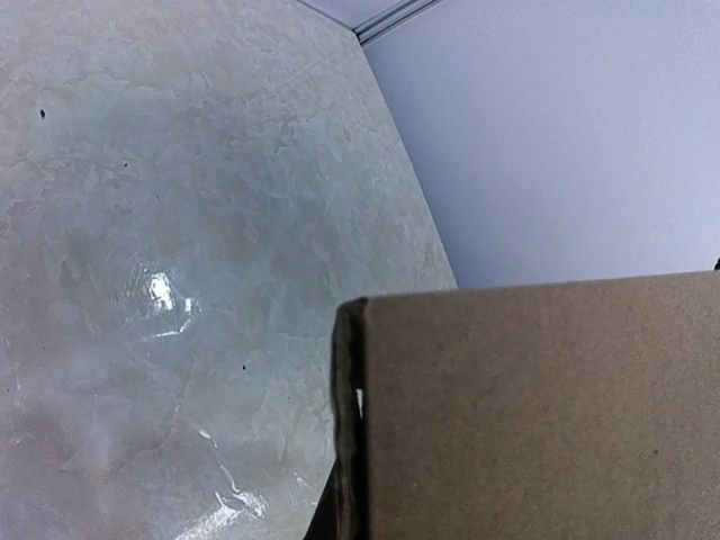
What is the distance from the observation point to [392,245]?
0.476 m

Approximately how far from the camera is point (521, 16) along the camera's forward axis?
0.541 metres

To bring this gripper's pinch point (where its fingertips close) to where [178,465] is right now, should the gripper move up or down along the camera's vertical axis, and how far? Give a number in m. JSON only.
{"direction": "down", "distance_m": 0.058}

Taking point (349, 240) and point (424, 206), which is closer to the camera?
point (349, 240)

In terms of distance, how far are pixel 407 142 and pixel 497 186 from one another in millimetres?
183

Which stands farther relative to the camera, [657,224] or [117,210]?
[657,224]

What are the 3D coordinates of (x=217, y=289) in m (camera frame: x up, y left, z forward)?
(-0.013, 0.095, 0.253)

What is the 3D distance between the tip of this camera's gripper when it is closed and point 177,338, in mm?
165

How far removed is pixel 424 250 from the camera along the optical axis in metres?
0.553

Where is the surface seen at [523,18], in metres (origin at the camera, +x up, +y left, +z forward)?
(0.427, -0.275, 0.541)

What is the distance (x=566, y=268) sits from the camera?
1.930ft

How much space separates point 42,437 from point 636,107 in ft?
2.473

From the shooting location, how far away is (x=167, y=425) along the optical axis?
0.192m

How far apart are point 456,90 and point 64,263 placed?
2.105 ft

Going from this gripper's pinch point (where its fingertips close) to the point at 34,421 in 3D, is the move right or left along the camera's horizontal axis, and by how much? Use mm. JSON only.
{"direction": "left", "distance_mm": 155}

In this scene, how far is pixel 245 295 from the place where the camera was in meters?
0.271

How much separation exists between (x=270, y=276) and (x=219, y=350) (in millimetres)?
77

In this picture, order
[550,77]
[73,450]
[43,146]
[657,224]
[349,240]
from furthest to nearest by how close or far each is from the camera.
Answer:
1. [550,77]
2. [657,224]
3. [349,240]
4. [43,146]
5. [73,450]

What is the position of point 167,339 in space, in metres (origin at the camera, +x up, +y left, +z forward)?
(-0.040, 0.113, 0.211)

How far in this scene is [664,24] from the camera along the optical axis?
0.418 m

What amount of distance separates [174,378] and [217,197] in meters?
0.135

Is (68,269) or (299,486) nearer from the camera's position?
(68,269)

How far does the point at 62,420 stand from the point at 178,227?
0.461ft

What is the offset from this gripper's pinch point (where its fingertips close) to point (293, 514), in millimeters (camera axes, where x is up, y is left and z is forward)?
(-118, 48, 143)

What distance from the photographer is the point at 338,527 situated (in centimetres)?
6.1

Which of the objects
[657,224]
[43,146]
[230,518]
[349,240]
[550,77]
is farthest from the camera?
[550,77]

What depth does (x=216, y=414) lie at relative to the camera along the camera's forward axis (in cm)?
22.1
